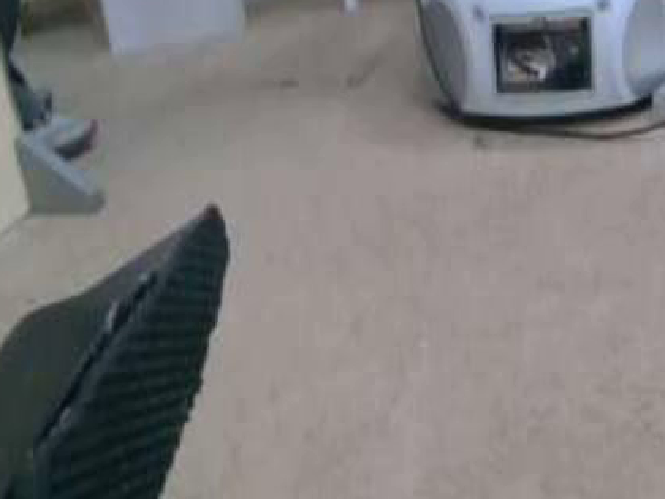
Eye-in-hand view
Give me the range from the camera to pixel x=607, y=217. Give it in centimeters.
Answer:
Maybe 98.1 centimeters.
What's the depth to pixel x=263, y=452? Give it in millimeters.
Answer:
Close to 775 millimeters.
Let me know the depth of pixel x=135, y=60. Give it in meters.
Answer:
Close to 1.980 meters.
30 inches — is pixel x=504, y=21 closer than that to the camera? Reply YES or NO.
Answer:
NO
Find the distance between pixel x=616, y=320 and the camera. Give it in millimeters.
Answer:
Roughly 814 millimeters from the viewpoint.
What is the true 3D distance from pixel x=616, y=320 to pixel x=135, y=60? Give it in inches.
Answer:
Best guess: 57.4 inches.
